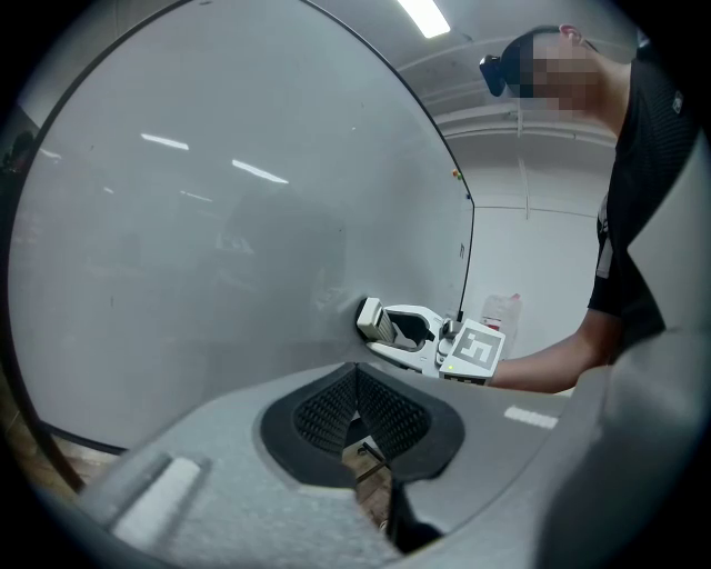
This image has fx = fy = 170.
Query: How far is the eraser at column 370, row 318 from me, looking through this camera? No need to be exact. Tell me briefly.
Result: The camera is 25 centimetres from the eraser at column 370, row 318.
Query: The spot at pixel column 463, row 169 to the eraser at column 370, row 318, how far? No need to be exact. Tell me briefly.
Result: It comes to 208 centimetres.
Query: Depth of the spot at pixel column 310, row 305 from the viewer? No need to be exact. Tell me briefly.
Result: Approximately 22 centimetres.
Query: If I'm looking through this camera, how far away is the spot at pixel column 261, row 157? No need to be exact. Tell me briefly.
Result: Around 15 centimetres.
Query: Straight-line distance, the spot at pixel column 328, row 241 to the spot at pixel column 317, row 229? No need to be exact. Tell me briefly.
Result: Roughly 2 centimetres in a straight line.
